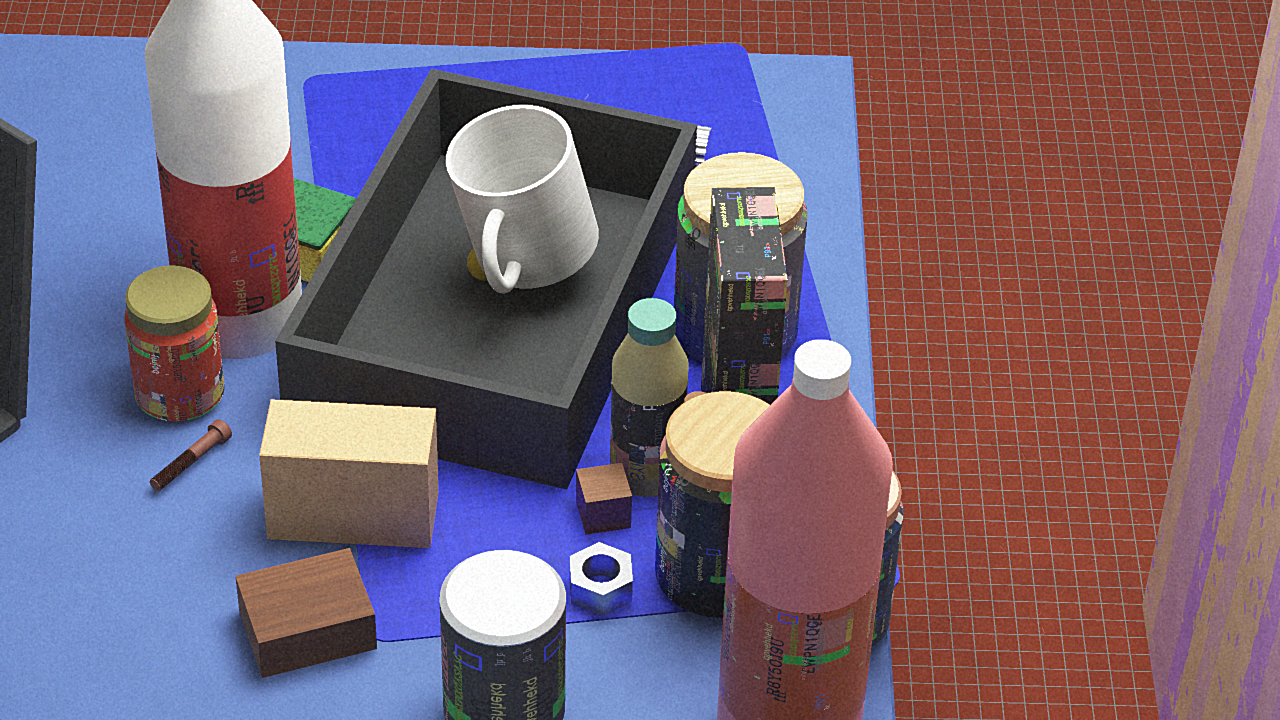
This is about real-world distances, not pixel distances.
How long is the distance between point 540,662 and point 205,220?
40.8 centimetres

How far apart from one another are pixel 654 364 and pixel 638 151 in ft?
0.974

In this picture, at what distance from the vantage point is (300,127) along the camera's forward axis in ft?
7.163

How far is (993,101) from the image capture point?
324.8 cm

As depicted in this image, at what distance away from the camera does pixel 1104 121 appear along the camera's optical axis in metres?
3.227

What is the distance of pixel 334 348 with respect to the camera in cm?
190.3

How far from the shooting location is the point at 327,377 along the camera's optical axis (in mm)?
1916

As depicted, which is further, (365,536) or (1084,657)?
(1084,657)

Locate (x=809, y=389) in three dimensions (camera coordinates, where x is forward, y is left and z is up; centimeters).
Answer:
(156.6, -9.1, -1.6)

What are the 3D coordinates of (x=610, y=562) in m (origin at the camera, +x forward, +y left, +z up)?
(1.856, 0.019, -0.128)

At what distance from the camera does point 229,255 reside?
193.8cm

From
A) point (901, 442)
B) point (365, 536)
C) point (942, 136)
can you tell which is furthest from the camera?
point (942, 136)

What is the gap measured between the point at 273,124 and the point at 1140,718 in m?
1.109

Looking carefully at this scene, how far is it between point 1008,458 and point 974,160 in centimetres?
44.9

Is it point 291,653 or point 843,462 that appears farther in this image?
point 291,653

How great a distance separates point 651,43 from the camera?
10.853ft

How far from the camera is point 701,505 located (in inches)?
69.64
